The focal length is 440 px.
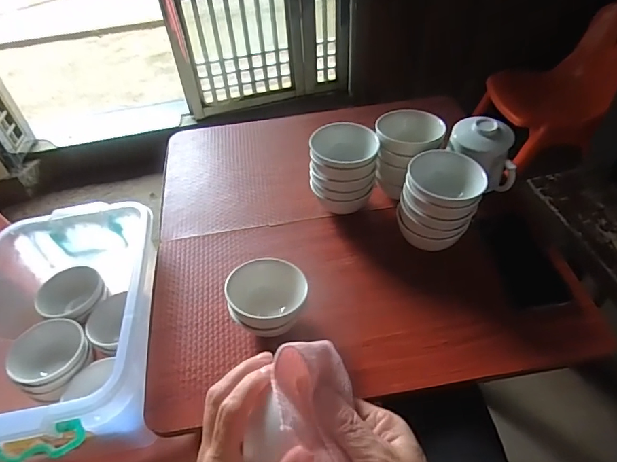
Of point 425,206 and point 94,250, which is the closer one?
point 425,206

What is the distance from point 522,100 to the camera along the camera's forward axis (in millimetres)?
1306

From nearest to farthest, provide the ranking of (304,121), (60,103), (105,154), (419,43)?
(304,121)
(419,43)
(105,154)
(60,103)

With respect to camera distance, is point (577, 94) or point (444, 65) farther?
point (444, 65)

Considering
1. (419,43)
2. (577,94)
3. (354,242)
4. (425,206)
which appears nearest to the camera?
(425,206)

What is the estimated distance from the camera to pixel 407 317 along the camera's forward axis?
574 mm

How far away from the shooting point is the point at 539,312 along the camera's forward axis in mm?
570

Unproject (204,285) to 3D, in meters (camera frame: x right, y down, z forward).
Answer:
(-0.146, 0.076, 0.615)

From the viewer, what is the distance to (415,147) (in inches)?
23.74

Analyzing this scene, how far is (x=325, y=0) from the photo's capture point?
1390mm

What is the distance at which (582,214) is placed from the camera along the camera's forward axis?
700 millimetres

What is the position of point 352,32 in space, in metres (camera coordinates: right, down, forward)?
(0.148, -0.673, 1.478)

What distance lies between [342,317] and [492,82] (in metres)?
1.118

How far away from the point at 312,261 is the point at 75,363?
13.93 inches

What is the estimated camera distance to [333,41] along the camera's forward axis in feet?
4.916

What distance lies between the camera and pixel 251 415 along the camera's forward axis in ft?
0.974

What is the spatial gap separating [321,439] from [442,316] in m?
0.342

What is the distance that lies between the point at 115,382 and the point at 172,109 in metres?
1.337

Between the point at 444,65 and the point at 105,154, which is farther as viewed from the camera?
the point at 105,154

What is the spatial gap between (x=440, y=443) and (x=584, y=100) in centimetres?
108.9

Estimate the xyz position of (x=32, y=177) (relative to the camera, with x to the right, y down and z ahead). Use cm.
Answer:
(-93.1, -18.0, 147.1)

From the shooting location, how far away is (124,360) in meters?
0.479

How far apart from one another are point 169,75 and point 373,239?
1744mm
